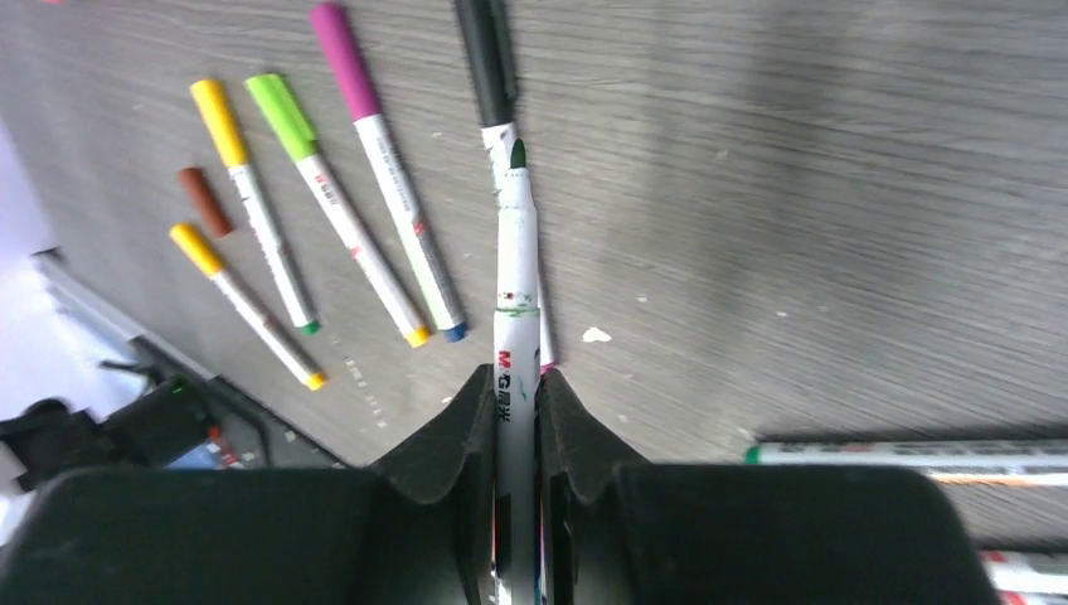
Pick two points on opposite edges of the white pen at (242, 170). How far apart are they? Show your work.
True size ≈ 14.0 cm
Edge pixels: (202, 79), (313, 332)
Apparent size = √((313 - 202)² + (332 - 79)²) = 276 px
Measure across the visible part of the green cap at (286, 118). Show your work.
True size ≈ 4.0 cm
Edge pixels: (260, 74), (308, 155)
Apparent size = √((308 - 260)² + (155 - 74)²) = 94 px
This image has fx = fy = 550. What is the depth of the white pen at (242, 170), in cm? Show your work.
Distance from the camera = focal length × true size / apparent size = 550 × 14.0 / 276 = 27.9 cm
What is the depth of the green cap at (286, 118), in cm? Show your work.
Distance from the camera = focal length × true size / apparent size = 550 × 4.0 / 94 = 23.4 cm
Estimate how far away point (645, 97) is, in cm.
15.8
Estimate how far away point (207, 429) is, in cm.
47.6
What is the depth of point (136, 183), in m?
0.376
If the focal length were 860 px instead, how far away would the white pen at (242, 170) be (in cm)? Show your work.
Distance from the camera = focal length × true size / apparent size = 860 × 14.0 / 276 = 43.6 cm
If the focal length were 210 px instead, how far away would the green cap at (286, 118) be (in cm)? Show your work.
Distance from the camera = focal length × true size / apparent size = 210 × 4.0 / 94 = 8.9 cm
